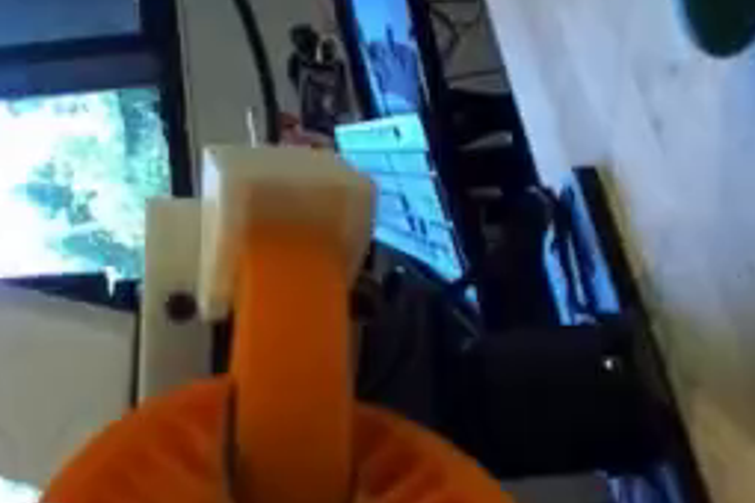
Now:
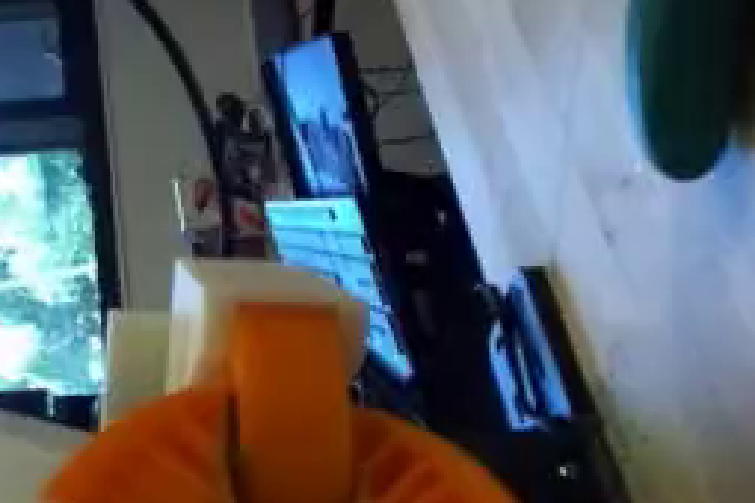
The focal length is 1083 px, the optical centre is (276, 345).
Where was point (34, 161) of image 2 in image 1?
[113, 102]
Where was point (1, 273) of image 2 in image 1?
[82, 215]
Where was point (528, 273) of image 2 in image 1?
[580, 173]
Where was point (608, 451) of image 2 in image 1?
[653, 344]
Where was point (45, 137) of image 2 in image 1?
[123, 75]
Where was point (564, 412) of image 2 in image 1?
[611, 308]
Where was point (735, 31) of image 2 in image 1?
out of view
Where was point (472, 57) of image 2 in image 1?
out of view
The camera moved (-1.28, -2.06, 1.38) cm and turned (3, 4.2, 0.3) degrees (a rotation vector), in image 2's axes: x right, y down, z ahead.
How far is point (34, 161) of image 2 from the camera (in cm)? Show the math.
In image 1: (113, 102)
Lens distortion: small
Corrected for the turn = (113, 102) rotated by (-3, -4.2, -0.3) degrees = (32, 159)
Parallax in x = 32 - 34 = -2 px, too small to triangulate
Depth by eye ≈ 313.0 cm
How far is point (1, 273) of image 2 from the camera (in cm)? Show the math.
In image 1: (82, 215)
Lens distortion: small
Corrected for the turn = (82, 215) rotated by (-3, -4.2, -0.3) degrees = (-1, 272)
Parallax in x = -1 - 1 = -2 px, too small to triangulate
Depth by eye ≈ 300.1 cm
